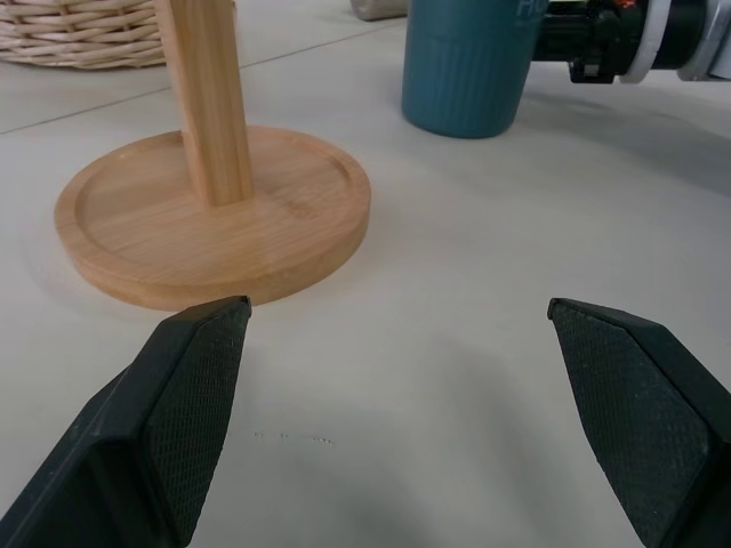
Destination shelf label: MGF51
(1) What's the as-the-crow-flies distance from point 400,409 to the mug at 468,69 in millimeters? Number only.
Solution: 200
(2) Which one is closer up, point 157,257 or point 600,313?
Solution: point 600,313
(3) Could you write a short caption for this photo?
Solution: A robot gripper's view of a pale tabletop with a few household objects.
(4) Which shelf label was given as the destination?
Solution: MGF51
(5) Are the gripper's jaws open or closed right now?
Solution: Open, with nothing between them.
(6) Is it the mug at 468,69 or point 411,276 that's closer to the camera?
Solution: point 411,276
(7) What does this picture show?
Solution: Two dark gripper fingers reach over a whitish surface where a round wooden base with an upright post stands near a teal cup-like object, part of a woven basket and some black and white equipment.
